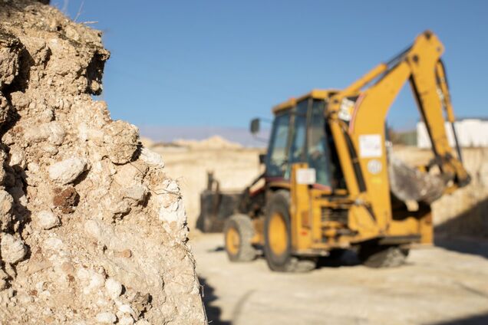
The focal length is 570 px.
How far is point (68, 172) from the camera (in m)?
2.658
